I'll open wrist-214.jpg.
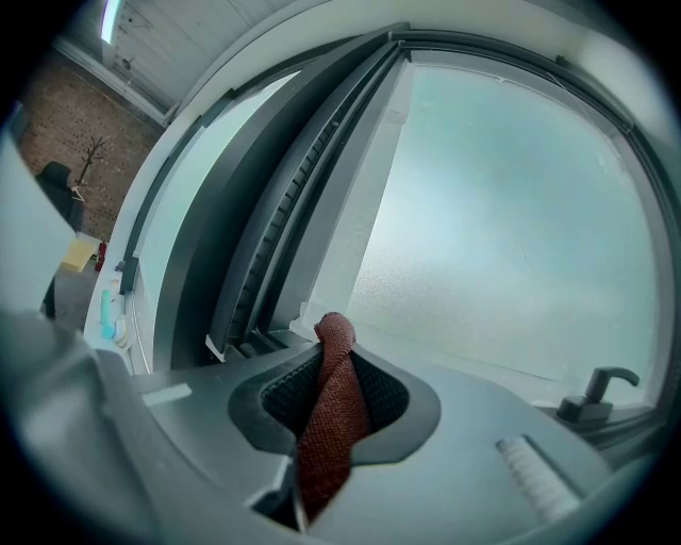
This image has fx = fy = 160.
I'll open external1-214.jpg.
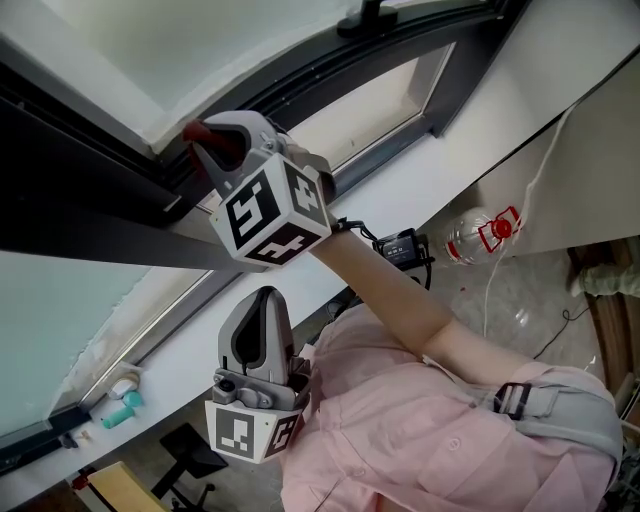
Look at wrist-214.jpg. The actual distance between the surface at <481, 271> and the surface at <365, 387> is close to 15.5 cm.
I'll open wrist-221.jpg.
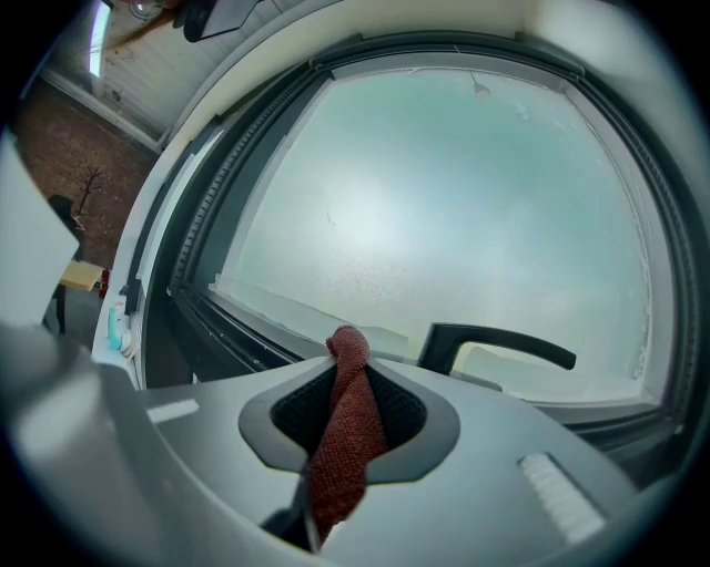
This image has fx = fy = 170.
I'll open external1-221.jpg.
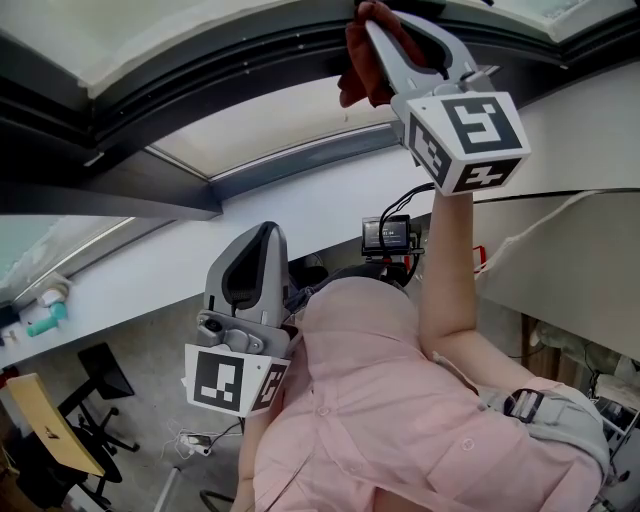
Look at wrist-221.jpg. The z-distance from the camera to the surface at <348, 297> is 18.6 cm.
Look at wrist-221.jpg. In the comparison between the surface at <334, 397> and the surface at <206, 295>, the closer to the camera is the surface at <334, 397>.
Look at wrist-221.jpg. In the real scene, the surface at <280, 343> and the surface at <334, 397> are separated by 8.4 cm, point to point.
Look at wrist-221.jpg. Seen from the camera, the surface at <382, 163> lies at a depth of 21.5 cm.
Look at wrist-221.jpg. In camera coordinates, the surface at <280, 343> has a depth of 14.7 cm.
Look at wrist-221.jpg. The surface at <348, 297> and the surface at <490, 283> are 15.1 cm apart.
